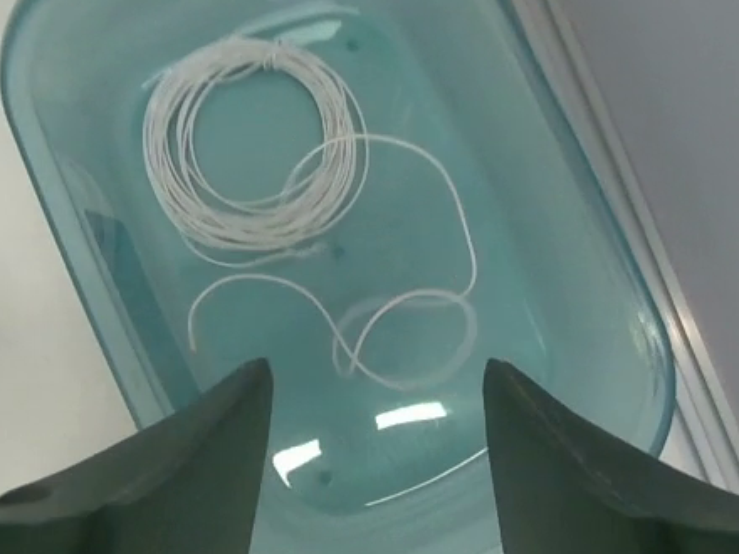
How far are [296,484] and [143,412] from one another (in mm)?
114

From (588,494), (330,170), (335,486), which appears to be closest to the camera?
(588,494)

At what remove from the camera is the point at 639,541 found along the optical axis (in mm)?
61

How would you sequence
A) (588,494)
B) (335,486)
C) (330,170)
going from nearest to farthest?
(588,494)
(335,486)
(330,170)

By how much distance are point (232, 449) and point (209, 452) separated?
0.048ft

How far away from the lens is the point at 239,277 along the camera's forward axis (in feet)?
1.31

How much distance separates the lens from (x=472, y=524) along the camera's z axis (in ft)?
1.13

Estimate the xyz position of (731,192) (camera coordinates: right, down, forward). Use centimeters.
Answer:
(21.2, -5.0, 38.2)

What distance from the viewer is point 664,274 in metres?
0.46

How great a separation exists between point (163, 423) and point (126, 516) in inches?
1.48

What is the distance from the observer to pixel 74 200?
32.6 centimetres

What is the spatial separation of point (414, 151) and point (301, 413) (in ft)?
0.59

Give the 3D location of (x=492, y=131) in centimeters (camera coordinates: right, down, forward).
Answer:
(7.4, -8.6, 39.5)

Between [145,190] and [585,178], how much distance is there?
0.26m

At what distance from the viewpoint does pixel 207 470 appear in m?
0.10

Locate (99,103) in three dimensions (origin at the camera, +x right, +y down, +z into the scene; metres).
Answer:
(-0.154, -0.099, 0.381)

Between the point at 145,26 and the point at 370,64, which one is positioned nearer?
the point at 145,26

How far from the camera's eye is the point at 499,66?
14.61 inches

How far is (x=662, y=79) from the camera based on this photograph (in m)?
0.41

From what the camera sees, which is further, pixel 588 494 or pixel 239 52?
pixel 239 52

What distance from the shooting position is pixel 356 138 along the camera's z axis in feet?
1.38

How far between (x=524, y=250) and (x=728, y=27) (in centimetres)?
15.8
